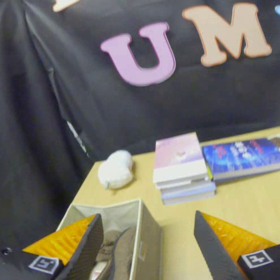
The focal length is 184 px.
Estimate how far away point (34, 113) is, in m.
0.742
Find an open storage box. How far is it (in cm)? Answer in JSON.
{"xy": [145, 253], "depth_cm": 29.6}
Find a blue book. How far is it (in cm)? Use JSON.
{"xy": [244, 158], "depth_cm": 54.8}
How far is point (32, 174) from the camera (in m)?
0.663
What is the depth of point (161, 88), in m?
0.828
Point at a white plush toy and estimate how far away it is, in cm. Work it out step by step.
Pixel: (116, 170)
Edge pixels: (98, 170), (132, 170)
Apparent size = 132 - 98 = 34 px
True size ≈ 13.4 cm
Distance = focal length × true size / apparent size = 184 × 13.4 / 34 = 72.5 cm
